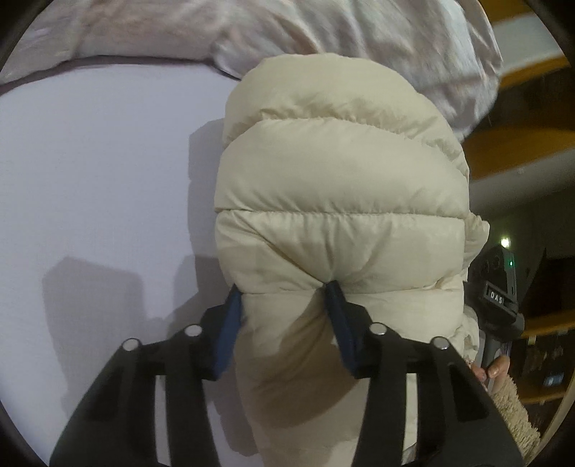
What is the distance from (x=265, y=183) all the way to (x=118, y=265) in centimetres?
9.8

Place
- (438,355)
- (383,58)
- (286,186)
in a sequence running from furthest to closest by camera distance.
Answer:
(383,58) > (286,186) > (438,355)

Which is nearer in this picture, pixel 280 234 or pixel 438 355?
pixel 438 355

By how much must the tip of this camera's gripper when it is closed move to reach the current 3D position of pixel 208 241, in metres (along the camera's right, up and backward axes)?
(-0.050, 0.031, -0.005)

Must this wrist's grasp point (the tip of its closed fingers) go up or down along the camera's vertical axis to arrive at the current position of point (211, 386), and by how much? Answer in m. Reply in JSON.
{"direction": "down", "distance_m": 0.068}

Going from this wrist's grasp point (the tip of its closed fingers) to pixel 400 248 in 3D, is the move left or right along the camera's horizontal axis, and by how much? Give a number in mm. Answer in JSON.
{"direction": "right", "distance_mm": 52}

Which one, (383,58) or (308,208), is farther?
(383,58)

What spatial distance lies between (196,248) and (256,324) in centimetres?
6.3

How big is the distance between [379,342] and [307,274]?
0.046 metres

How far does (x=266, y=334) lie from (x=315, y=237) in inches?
2.06

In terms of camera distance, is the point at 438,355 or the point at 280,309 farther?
the point at 280,309

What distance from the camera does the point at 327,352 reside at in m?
0.096

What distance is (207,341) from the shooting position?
6.8 cm

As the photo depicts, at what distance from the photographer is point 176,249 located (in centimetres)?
12.3

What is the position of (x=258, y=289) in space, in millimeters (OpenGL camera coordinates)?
(-14, -25, -101)

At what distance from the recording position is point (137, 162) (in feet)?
0.368

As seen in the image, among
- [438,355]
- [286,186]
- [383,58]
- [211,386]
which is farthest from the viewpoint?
[383,58]

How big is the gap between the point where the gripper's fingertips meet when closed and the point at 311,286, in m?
0.033

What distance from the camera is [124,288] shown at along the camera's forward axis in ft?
0.329

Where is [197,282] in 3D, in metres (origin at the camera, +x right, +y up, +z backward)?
(-0.056, -0.029, -0.128)

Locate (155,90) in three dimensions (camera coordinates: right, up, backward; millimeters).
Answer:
(-102, 112, -120)

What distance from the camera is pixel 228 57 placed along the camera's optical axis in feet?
0.436

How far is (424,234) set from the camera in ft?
0.301

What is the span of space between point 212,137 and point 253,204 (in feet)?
0.282

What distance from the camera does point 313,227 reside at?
92 millimetres

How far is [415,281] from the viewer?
0.099 m

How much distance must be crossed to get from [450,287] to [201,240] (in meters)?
0.161
